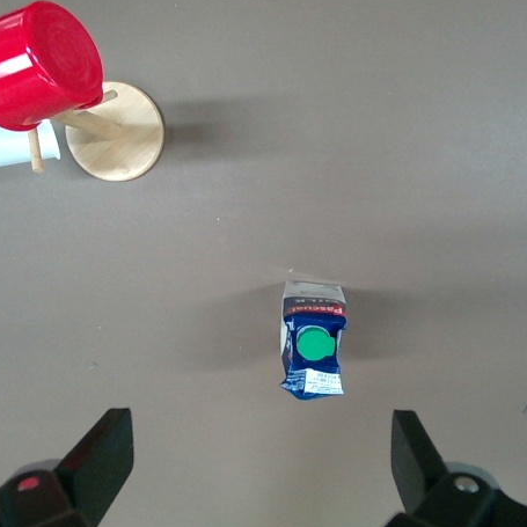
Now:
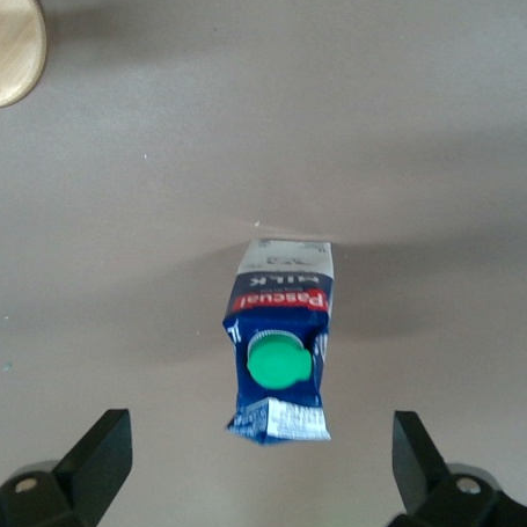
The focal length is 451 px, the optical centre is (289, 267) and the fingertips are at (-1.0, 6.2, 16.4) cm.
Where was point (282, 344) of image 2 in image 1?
[318, 333]
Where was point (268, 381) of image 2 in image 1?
[308, 355]
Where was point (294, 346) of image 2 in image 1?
[325, 335]
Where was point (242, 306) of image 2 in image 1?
[294, 311]
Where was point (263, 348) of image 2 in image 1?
[306, 334]
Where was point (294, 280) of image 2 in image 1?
[323, 301]
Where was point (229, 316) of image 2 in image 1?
[287, 316]
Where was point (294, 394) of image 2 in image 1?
[323, 365]
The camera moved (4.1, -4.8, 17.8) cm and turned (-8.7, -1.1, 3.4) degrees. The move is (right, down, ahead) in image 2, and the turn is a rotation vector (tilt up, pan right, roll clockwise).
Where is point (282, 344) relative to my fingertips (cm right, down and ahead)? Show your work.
Match in image 1: (318, 333)
Lens distortion: small
Corrected for the turn = (318, 333) rotated by (8.7, 1.1, -3.4) degrees = (328, 262)
Disparity in y = 262 - 344 = -82 px
Pixels from centre = 262 - 267 = -5 px
Depth = (focal length * move down - pixels from centre * move ahead) / disparity = (451 * (-4.8) - (-5) * 17.8) / (-82) = (-2164.8 - (-89)) / (-82) = -2075.8 / (-82) = 25.3 cm
Right of the camera = (x - centre x) * depth / focal length = (282 - 289) * 25.3 / 451 = -0.4 cm
Down from the camera = (y - centre y) * depth / focal length = (344 - 267) * 25.3 / 451 = 4.3 cm
From the fingertips = (right, down, depth) - fingertips = (-0.4, 4.3, 25.3) - (-1.0, 6.2, 16.4) = (0.6, -1.9, 8.9) cm
Would closing now pinch that exact spot? no
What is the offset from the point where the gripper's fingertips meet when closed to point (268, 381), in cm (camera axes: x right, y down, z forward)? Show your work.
Match in image 1: (308, 355)
Lens distortion: small
Corrected for the turn = (308, 355) rotated by (8.7, 1.1, -3.4) degrees = (319, 284)
Disparity in y = 284 - 381 = -97 px
Pixels from centre = 284 - 267 = 17 px
Depth = (focal length * move down - pixels from centre * move ahead) / disparity = (451 * (-4.8) - 17 * 17.8) / (-97) = (-2164.8 - 302.6) / (-97) = -2467.4 / (-97) = 25.4 cm
Right of the camera = (x - centre x) * depth / focal length = (268 - 289) * 25.4 / 451 = -1.2 cm
Down from the camera = (y - centre y) * depth / focal length = (381 - 267) * 25.4 / 451 = 6.4 cm
From the fingertips = (right, down, depth) - fingertips = (-1.2, 6.4, 25.4) - (-1.0, 6.2, 16.4) = (-0.2, 0.2, 9.0) cm
Would closing now pinch that exact spot? no
